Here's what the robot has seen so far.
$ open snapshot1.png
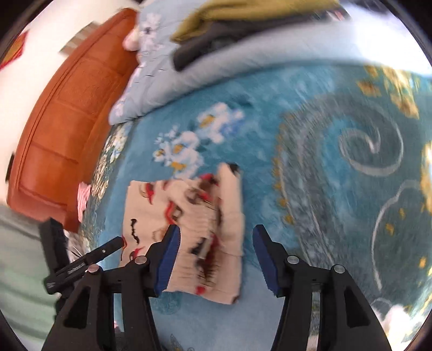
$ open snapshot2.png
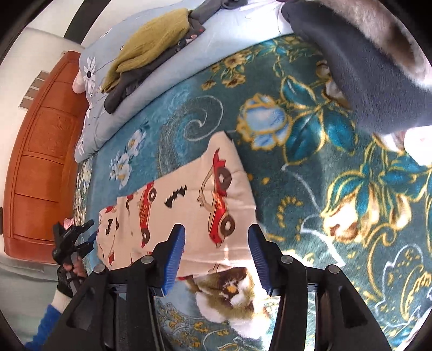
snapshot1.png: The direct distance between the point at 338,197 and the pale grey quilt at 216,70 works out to 284 mm.
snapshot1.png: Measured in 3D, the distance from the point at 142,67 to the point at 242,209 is 828 mm.
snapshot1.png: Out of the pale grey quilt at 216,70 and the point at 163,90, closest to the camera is the pale grey quilt at 216,70.
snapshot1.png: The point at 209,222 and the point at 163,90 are 367 mm apart.
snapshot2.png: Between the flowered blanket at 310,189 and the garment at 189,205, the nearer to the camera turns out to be the flowered blanket.
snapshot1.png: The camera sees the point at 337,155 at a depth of 125 mm.
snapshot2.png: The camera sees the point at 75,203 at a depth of 788 mm.
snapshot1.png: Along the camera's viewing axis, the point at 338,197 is 116 mm out.
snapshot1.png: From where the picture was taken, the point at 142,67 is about 596 mm away.
